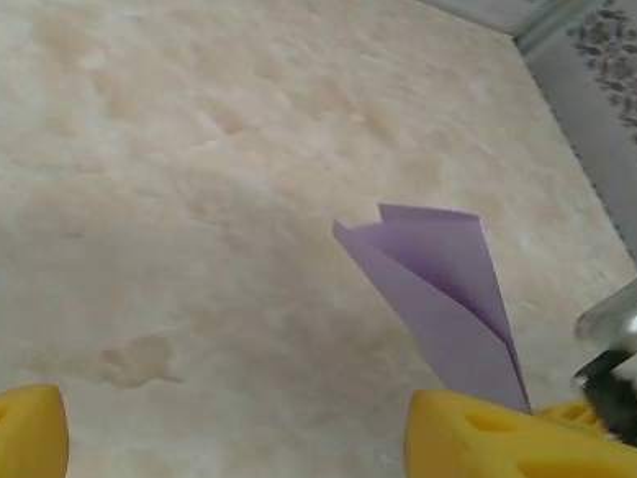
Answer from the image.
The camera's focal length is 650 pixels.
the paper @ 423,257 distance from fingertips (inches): 9.3
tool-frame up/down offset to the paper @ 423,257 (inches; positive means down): 3.8
